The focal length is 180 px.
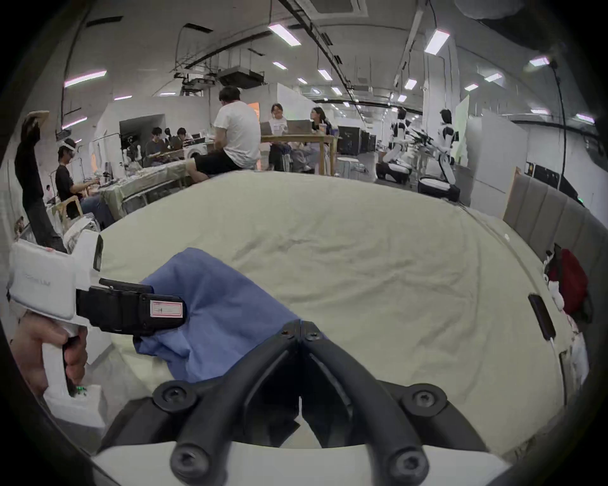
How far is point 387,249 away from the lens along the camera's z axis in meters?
0.403

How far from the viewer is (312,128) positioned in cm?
196.2

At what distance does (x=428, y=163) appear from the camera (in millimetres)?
2731

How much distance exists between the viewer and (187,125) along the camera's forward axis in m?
4.993

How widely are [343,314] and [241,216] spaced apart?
42.7 cm

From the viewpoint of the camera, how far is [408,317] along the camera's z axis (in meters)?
0.241

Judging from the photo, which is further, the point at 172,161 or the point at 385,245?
the point at 172,161

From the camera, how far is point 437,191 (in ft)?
7.168

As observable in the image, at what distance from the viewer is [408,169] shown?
9.878ft

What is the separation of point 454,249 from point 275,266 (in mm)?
503

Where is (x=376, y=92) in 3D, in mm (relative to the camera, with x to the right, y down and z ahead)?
(3084, -6385, 5476)

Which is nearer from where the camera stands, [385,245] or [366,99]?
[385,245]

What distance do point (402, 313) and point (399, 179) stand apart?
3.621 meters

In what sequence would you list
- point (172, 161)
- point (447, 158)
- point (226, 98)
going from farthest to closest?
point (172, 161) → point (447, 158) → point (226, 98)

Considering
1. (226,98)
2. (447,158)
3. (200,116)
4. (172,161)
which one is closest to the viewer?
(226,98)

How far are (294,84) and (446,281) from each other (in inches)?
350.61

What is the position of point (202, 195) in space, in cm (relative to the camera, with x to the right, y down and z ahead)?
(-48.8, -23.2, 76.3)

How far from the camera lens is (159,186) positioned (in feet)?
4.293

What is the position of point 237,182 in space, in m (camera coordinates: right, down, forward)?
(-0.373, -0.339, 0.931)

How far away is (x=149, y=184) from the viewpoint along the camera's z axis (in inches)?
46.79

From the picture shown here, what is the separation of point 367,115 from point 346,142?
5.527ft

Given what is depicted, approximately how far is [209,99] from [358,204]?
848.2cm

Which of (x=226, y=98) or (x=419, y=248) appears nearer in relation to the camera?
(x=419, y=248)
